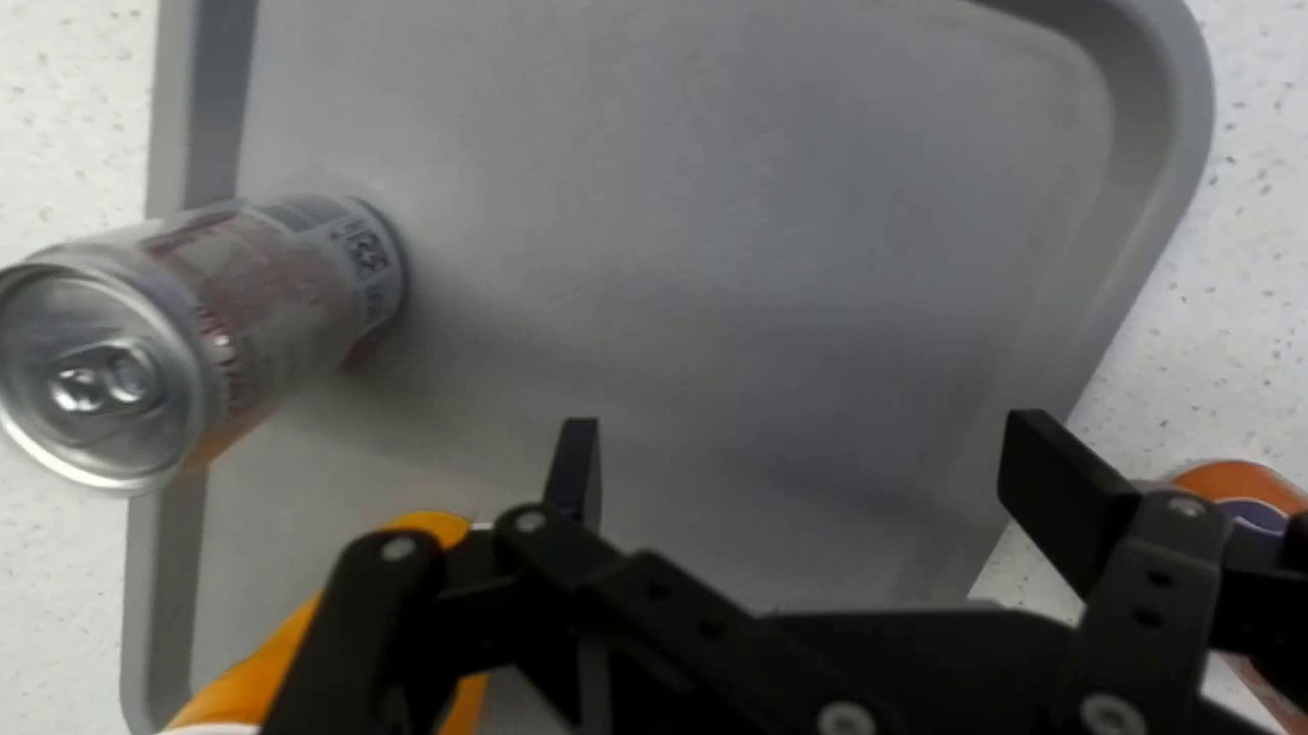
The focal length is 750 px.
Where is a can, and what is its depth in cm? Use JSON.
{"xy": [179, 314], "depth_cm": 15.6}
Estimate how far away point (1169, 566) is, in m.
0.092
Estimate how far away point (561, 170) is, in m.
0.243
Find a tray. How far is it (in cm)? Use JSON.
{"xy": [783, 221], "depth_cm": 24.5}
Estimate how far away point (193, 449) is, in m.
0.164
